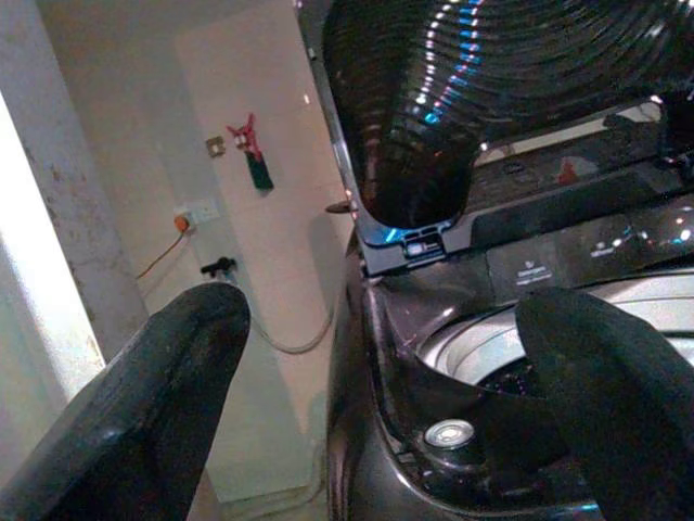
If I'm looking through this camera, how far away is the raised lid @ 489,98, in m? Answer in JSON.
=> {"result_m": 0.493}
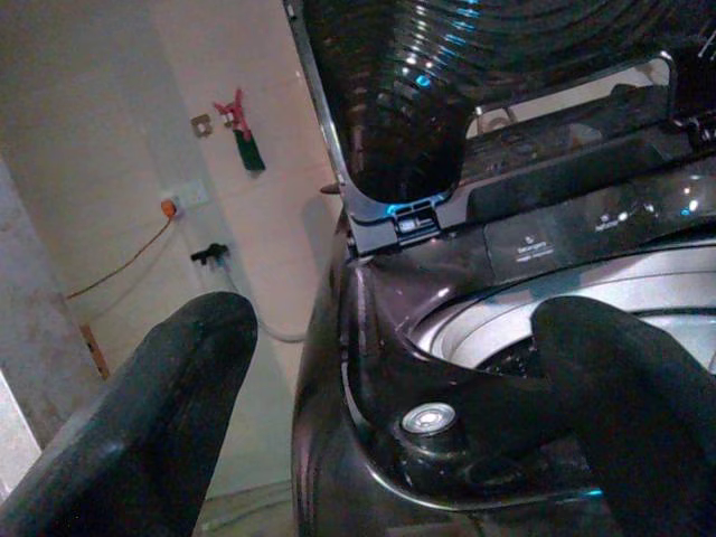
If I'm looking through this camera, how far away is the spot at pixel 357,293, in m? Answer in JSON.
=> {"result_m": 0.384}
